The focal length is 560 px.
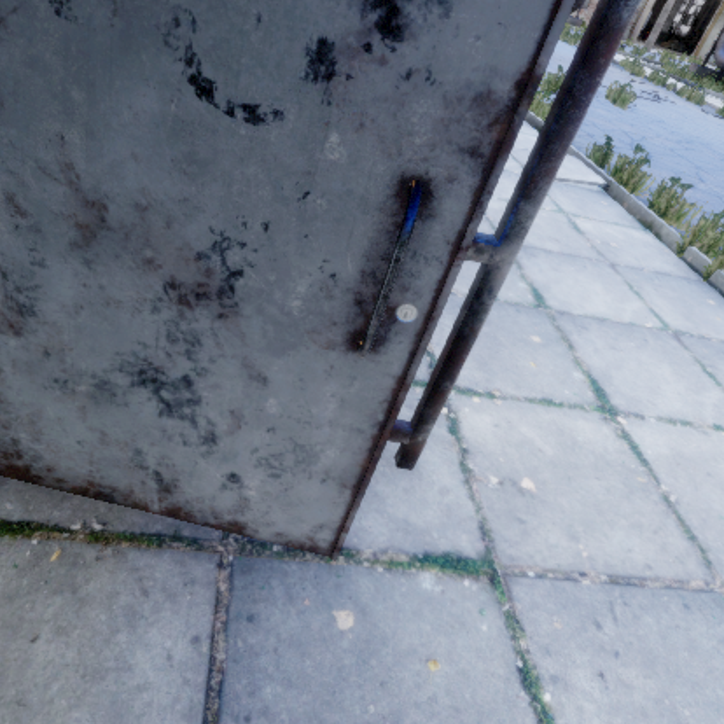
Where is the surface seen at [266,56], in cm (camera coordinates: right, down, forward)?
(-18, -56, 98)

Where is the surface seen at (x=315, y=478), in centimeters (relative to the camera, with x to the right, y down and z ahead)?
(-14, 34, 166)

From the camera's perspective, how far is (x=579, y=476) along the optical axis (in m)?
2.70

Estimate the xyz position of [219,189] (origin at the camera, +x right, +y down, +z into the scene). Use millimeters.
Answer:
(-303, -365, 1138)

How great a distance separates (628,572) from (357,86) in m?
2.17

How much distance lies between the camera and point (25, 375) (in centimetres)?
150

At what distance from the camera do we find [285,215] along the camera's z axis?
1165 millimetres

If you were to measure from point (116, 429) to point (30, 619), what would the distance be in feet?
1.92

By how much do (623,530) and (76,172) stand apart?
2469 millimetres

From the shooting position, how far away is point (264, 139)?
1069mm

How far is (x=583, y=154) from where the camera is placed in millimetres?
7339

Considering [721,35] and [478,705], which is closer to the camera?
[478,705]

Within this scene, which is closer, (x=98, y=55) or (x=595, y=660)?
(x=98, y=55)

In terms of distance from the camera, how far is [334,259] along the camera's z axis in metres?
1.22

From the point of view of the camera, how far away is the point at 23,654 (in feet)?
4.98

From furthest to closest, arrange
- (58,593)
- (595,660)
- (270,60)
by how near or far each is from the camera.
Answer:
(595,660)
(58,593)
(270,60)

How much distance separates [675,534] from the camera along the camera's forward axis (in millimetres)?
2585

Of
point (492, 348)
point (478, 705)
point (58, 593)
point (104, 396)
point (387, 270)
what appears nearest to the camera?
point (387, 270)

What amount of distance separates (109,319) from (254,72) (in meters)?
0.71

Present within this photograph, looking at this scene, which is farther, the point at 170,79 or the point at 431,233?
the point at 431,233

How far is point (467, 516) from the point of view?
233 cm

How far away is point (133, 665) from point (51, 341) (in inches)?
36.5

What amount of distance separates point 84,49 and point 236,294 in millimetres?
570
